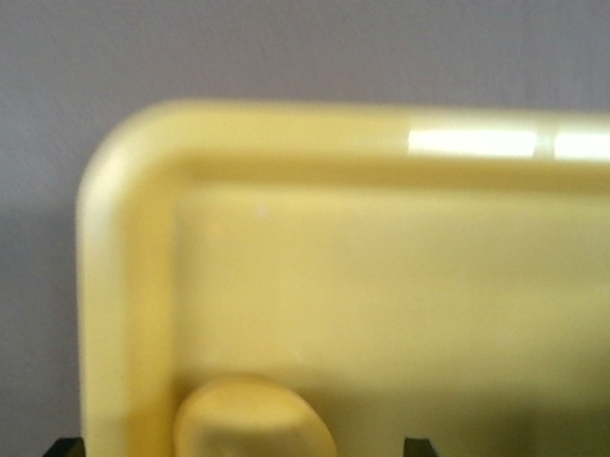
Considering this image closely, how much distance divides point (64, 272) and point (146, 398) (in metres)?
0.06

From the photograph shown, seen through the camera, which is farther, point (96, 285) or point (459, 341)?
point (459, 341)

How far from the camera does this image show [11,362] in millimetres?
202

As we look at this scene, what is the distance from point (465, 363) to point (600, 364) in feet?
0.17

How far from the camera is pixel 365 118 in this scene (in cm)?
18.0

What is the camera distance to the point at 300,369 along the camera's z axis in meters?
0.21

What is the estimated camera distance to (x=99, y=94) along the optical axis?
19.9 cm

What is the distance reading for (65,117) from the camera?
0.20 metres

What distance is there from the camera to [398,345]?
20.6 cm

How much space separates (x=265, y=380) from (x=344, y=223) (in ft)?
0.22

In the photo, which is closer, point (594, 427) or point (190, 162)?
point (190, 162)

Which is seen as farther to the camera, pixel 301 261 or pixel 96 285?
pixel 301 261

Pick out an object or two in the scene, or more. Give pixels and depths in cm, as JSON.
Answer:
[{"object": "tray", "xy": [122, 279], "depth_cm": 18.5}]

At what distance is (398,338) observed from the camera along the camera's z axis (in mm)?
206

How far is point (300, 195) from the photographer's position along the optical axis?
0.20 meters

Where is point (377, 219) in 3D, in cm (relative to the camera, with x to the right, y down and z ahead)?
(2.7, -0.3, 20.4)

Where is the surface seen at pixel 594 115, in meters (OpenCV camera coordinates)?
(0.107, -0.041, 0.207)

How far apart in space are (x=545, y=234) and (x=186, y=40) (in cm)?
15.1
